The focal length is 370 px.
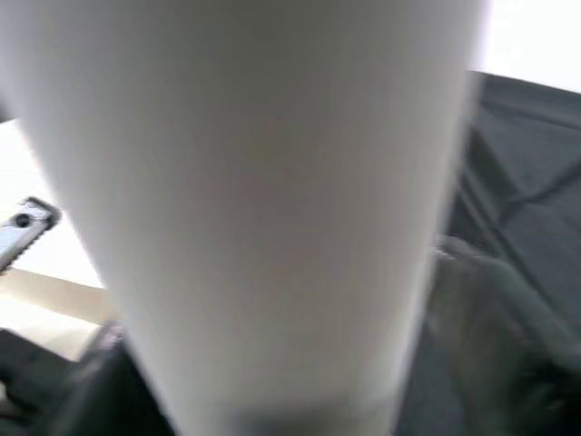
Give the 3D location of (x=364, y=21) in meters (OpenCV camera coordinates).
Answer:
(0.008, -0.019, 0.036)

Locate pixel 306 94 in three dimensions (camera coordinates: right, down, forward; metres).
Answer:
(0.002, -0.013, 0.039)

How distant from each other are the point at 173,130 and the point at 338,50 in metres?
0.019

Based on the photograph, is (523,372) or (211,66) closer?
(211,66)

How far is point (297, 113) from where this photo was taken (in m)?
0.039

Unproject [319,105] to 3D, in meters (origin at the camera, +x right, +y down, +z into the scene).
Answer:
(0.003, -0.012, 0.039)

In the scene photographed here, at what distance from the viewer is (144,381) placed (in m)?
0.063

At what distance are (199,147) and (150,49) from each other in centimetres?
1.1

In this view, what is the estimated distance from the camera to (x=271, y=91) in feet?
0.126

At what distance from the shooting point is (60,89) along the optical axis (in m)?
0.039

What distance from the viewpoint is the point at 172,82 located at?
38mm

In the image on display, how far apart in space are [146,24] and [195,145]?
0.013 meters

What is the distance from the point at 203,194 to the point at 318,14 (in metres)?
0.023

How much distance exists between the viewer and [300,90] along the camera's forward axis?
0.038 m

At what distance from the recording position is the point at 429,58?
0.040 m

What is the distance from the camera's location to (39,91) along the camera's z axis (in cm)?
4.0

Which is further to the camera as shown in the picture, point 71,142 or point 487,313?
point 487,313

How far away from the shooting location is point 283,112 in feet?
0.130
